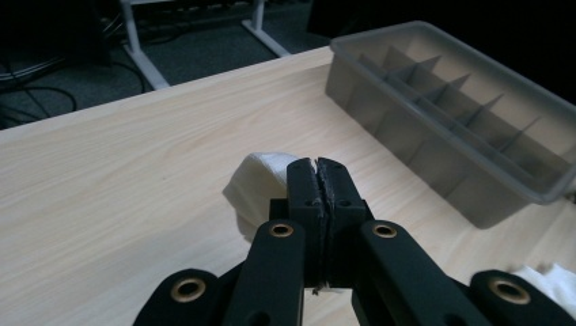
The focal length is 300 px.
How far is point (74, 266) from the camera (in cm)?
23.6
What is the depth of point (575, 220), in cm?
36.7
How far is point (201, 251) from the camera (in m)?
0.262
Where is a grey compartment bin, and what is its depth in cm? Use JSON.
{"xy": [450, 133], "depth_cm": 30.4}
